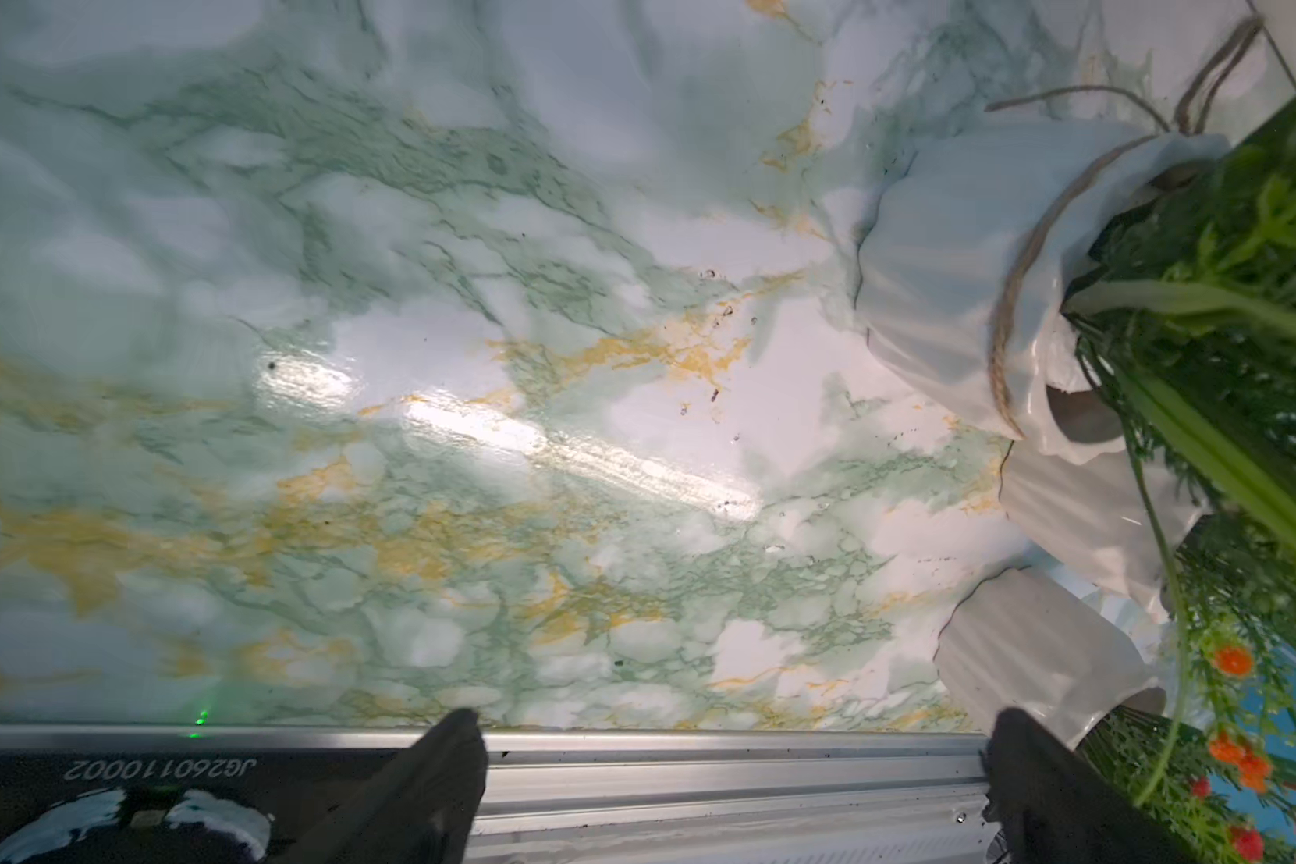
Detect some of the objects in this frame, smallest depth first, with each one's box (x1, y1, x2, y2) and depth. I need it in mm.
white ceramic vase: [856, 120, 1229, 463], 157 mm
white ceramic vase: [1000, 443, 1207, 622], 238 mm
white ceramic vase: [935, 569, 1166, 748], 282 mm

